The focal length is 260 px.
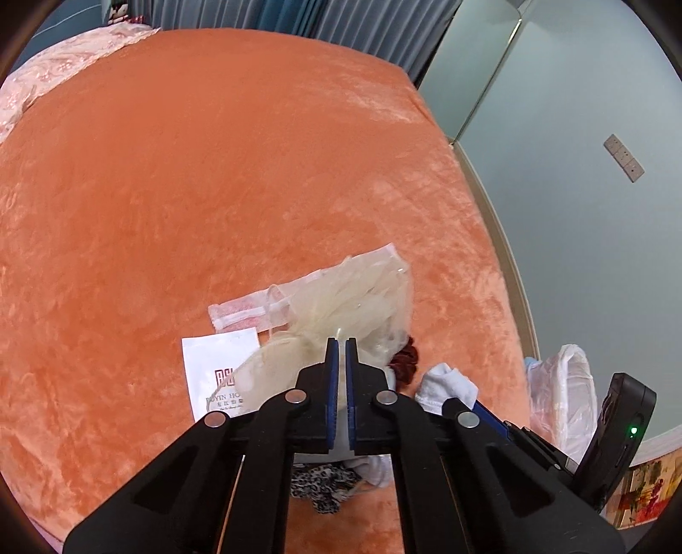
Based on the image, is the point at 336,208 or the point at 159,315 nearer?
the point at 159,315

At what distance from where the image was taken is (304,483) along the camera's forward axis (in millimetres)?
138

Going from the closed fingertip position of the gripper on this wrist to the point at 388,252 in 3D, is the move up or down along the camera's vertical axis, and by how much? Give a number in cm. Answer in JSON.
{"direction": "up", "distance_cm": 6.4}

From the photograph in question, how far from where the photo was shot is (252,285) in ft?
0.781

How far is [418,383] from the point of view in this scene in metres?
0.240

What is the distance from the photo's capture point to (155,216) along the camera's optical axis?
235 millimetres

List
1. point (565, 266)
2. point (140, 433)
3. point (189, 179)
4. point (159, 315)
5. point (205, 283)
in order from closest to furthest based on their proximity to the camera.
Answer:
1. point (140, 433)
2. point (159, 315)
3. point (205, 283)
4. point (189, 179)
5. point (565, 266)

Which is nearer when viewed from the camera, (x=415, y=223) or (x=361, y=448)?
(x=361, y=448)

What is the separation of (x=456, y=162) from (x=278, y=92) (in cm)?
44.1

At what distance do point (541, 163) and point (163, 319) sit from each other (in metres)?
1.613

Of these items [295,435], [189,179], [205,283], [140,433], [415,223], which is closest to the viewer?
[295,435]

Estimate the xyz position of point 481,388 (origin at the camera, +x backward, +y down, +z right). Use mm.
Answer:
(-257, 131, 165)

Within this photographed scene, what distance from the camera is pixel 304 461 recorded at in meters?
0.159

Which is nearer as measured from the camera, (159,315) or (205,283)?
(159,315)

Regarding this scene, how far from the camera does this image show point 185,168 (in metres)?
0.280

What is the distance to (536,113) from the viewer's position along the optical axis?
3.246ft

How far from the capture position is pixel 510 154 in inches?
48.58

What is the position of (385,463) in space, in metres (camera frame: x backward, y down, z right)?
(-0.150, 0.132, 0.031)

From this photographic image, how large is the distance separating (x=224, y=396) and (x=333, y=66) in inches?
36.74

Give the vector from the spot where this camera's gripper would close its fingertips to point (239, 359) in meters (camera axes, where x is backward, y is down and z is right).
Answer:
(-0.065, 0.032, -0.083)

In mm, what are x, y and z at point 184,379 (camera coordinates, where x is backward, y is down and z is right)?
(-175, 84, -129)

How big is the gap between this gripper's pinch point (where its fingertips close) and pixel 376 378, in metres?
0.039

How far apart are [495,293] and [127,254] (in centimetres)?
48.2

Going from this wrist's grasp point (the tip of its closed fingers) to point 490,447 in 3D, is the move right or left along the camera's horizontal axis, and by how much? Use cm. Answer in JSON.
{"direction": "right", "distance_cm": 4.3}

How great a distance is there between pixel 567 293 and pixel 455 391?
1127mm

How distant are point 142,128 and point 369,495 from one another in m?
0.581

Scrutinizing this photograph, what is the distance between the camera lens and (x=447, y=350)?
27.0 centimetres
